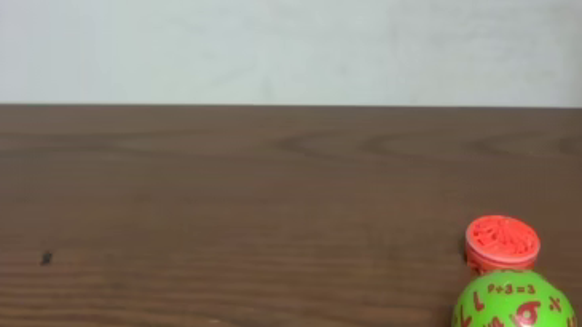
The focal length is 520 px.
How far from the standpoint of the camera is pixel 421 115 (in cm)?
59.0

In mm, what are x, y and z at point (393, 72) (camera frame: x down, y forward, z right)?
(-105, 593, 119)

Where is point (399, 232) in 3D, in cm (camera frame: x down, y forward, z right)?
(5.4, 40.3, 8.7)

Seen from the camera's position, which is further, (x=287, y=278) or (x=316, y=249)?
(x=316, y=249)

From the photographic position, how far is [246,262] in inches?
15.03

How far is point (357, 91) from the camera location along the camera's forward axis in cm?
60.8

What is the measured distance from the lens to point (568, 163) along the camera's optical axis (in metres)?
0.48

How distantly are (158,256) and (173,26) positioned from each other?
0.29m

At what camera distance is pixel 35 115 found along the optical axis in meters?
0.62

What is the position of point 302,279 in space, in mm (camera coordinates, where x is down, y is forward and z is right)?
(82, 362, 9)

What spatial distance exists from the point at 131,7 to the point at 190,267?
0.33 m

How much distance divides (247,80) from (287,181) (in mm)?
183

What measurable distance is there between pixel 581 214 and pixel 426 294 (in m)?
0.17

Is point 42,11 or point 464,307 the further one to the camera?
point 42,11

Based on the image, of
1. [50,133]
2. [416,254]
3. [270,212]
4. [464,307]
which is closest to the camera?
[464,307]

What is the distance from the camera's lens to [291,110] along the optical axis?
609 mm

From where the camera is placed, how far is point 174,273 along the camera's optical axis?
37.6 centimetres

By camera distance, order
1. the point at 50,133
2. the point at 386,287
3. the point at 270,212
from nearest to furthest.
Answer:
the point at 386,287 < the point at 270,212 < the point at 50,133

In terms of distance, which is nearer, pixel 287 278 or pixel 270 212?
pixel 287 278

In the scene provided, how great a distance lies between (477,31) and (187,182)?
1.150 feet

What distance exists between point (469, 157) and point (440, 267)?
0.568 feet

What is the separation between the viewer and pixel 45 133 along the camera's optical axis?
58.5 centimetres

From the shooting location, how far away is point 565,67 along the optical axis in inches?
22.47
